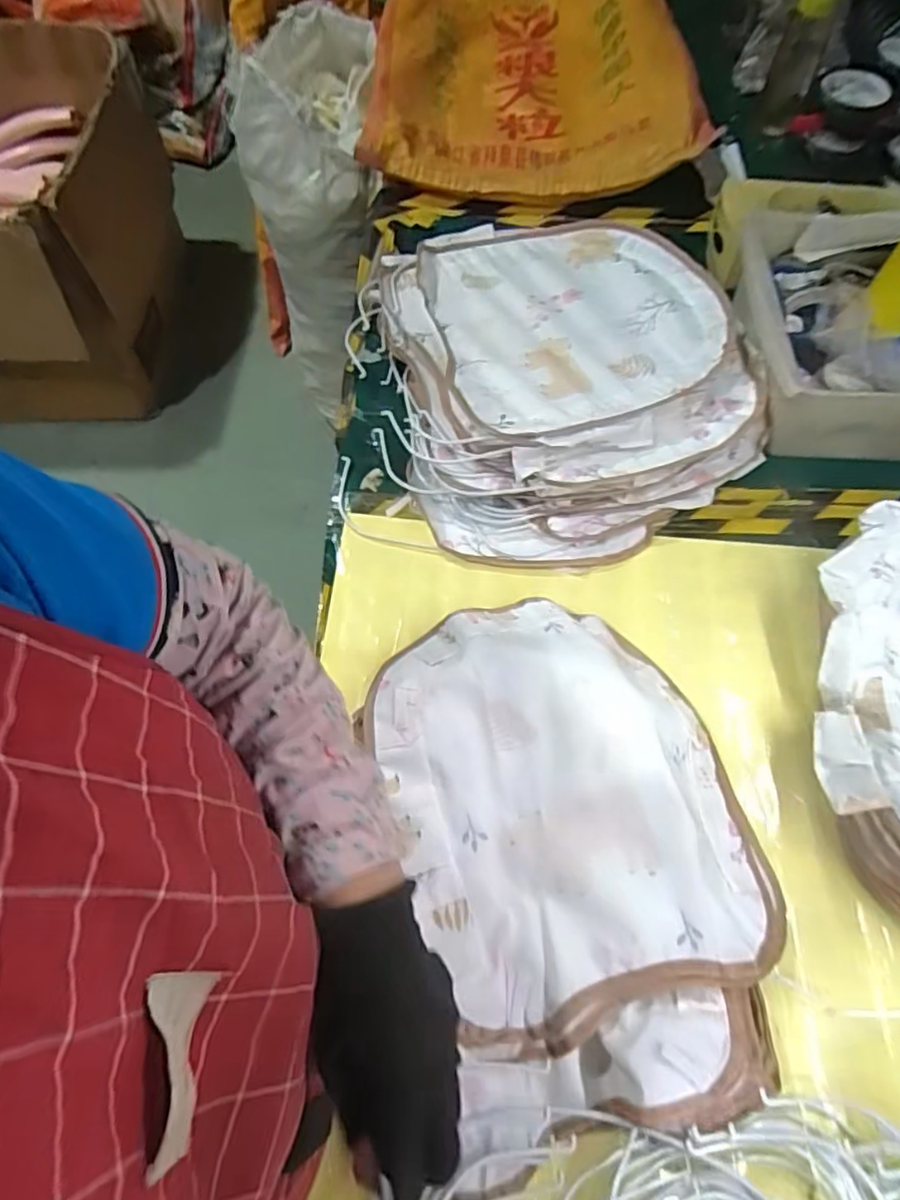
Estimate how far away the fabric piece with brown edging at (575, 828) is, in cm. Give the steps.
Opposite edges: (451, 613), (605, 1020)
Actual size ≈ 39.5 cm
Apparent size = √((605 − 451)² + (1020 − 613)²) = 435 px
Focal length ≈ 640 px
Distance = focal length × actual size / apparent size = 640 × 39.5 / 435 = 58.1 cm
